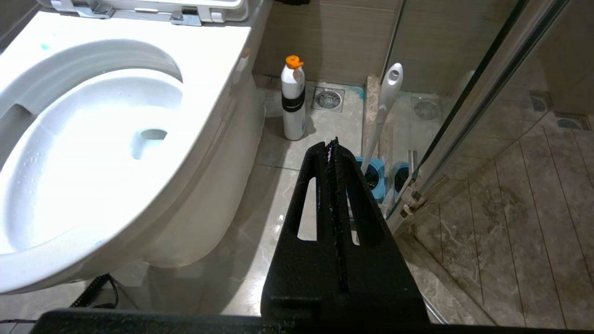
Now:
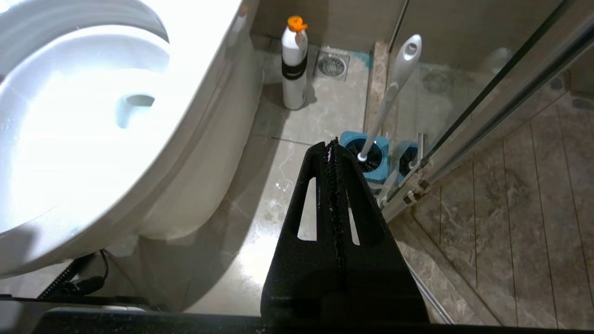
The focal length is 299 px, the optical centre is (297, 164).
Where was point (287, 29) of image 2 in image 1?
[286, 67]
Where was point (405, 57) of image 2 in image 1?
[390, 83]
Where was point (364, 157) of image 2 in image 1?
hidden
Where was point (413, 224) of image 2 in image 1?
[415, 244]
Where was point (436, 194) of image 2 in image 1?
[435, 213]
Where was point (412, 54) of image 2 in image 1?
[395, 80]
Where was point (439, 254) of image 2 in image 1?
[443, 272]
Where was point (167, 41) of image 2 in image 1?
[180, 80]
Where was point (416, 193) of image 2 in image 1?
[411, 206]
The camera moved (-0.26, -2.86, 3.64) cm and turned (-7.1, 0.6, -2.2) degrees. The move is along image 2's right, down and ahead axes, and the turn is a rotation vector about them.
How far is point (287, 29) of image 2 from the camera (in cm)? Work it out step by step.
Match in image 1: (286, 67)
Lens distortion: small
Without the rotation = (286, 67) rotated by (7.1, -0.6, 2.2) degrees = (287, 24)
Parallax in y = 24 - 29 = -5 px, too small to triangulate
Depth: about 62.3 cm
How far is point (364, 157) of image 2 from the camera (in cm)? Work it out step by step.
Match in image 1: hidden, so can't triangulate
Depth: about 59.9 cm
